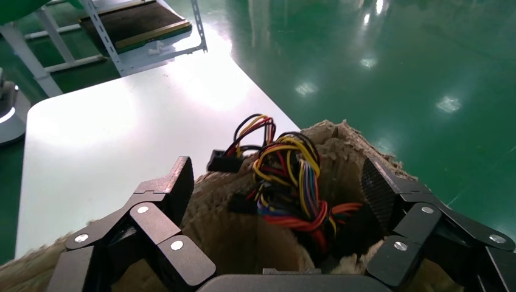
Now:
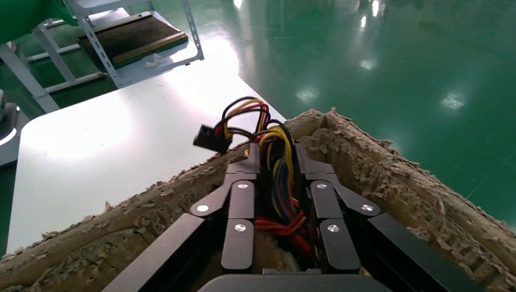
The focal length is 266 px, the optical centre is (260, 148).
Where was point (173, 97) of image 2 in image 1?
[178, 89]
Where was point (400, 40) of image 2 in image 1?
[401, 41]
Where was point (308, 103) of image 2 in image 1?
[306, 99]
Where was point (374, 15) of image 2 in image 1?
[377, 14]
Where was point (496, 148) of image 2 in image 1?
[486, 153]
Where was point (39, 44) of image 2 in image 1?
[38, 21]
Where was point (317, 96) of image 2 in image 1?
[316, 92]
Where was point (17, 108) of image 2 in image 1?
[16, 87]
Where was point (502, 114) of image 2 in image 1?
[495, 121]
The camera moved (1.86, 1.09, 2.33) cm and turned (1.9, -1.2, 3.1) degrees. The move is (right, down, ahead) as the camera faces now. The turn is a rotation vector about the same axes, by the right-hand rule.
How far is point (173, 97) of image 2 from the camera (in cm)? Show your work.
Match in image 1: (178, 89)
Lens distortion: small
Without the rotation = (178, 89) rotated by (-1.9, 1.2, -3.1) degrees = (182, 103)
Parallax in x = 182 − 173 = 9 px, too small to triangulate
Depth by eye ≈ 74.1 cm
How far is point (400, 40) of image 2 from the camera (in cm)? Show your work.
Match in image 1: (401, 41)
Lens distortion: small
Without the rotation = (401, 41) rotated by (-1.9, 1.2, -3.1) degrees = (401, 42)
Parallax in y = 42 − 40 = 2 px, too small to triangulate
Depth by eye ≈ 229.1 cm
